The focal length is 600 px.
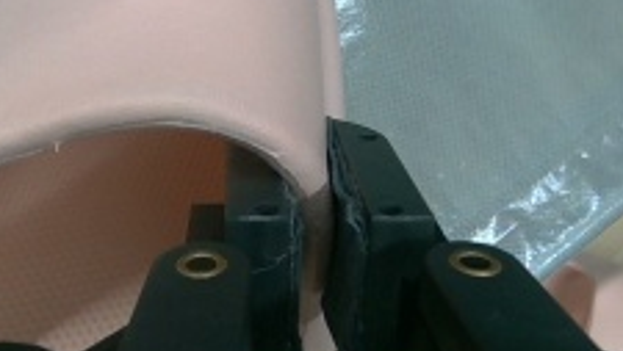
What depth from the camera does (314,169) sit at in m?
0.098

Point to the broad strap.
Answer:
(120, 23)

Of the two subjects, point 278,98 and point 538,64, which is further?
point 538,64

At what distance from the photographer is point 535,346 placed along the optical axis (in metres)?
0.064

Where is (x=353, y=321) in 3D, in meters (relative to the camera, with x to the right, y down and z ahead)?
(0.006, 0.021, 0.088)

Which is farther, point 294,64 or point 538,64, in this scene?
point 538,64

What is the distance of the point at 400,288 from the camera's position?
8.5 centimetres

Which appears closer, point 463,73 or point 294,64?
point 294,64

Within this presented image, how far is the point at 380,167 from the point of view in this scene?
0.099 m

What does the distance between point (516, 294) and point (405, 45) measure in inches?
5.15

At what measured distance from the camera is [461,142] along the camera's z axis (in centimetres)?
18.3

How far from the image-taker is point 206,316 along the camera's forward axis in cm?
6.8

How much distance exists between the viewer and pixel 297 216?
0.092m

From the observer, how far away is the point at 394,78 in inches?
7.37

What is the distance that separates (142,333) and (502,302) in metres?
0.041

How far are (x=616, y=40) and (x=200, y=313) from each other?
0.183m

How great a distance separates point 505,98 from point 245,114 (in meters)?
0.119

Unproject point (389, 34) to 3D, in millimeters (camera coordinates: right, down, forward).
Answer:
(24, -44, 192)
